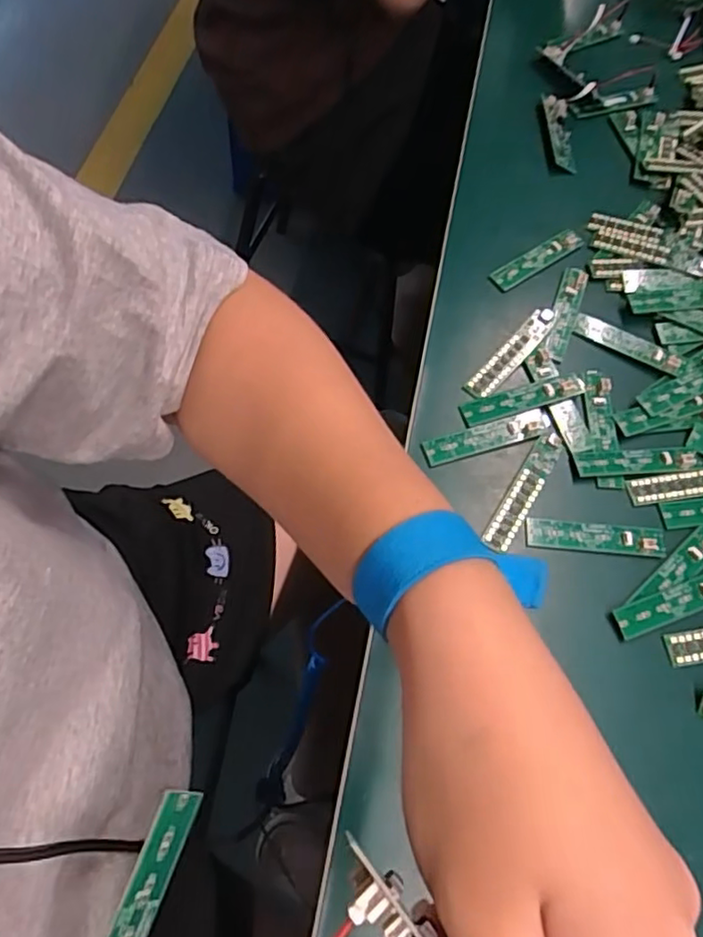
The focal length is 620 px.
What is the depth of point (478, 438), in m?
0.395
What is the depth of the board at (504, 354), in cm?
42.3
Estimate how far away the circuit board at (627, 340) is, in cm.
43.5
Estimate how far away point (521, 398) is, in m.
0.405
